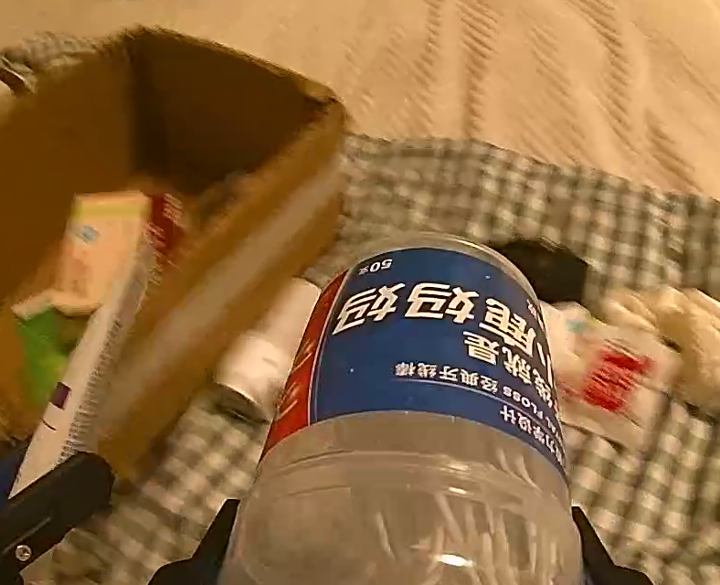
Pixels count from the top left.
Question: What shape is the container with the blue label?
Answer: Roughly cylindrical

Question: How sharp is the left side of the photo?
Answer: It is blurry, with the box and the things in it looking smeared.

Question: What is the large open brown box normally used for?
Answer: Storing or shipping things

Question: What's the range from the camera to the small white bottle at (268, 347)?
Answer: 339 mm

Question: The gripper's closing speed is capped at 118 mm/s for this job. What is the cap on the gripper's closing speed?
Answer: 118 mm/s

